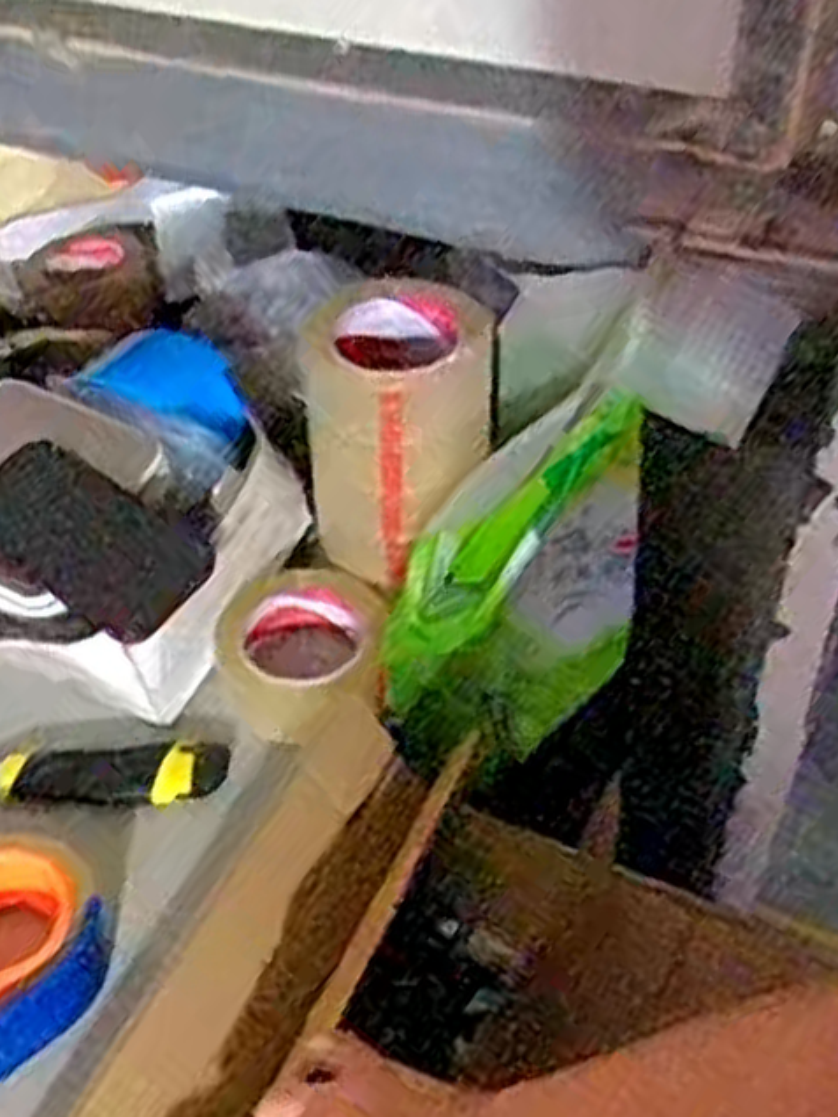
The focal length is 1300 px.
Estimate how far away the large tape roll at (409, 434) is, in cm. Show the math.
Opposite edges: (399, 277), (391, 590)
Actual span ~ 20.1 cm
Span in pixels = sqrt((399 - 391)**2 + (590 - 277)**2) = 313 px
Distance = focal length * actual span / span in pixels = 1300 * 20.1 / 313 = 83.5 cm
